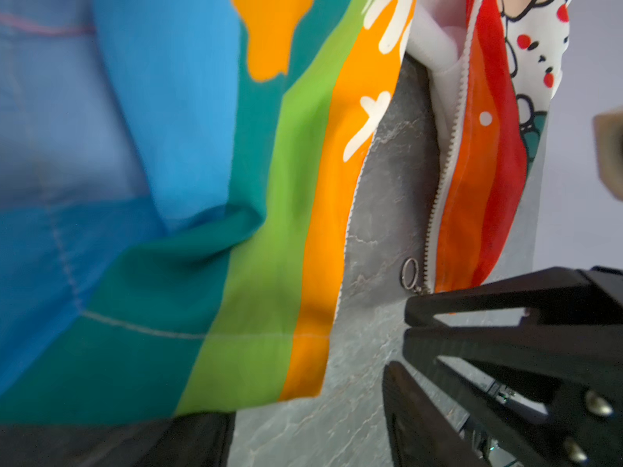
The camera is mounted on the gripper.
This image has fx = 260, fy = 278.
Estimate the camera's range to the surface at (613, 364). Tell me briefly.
86 millimeters or so.

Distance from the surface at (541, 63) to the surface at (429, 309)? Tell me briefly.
Roughly 190 millimeters.

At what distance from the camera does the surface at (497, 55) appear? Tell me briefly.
173 millimeters from the camera.

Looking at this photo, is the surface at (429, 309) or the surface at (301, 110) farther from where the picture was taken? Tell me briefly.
The surface at (429, 309), by depth.

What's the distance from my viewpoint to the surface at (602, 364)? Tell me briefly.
About 88 millimeters.

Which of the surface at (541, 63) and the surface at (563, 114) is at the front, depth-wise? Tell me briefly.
Going with the surface at (541, 63).

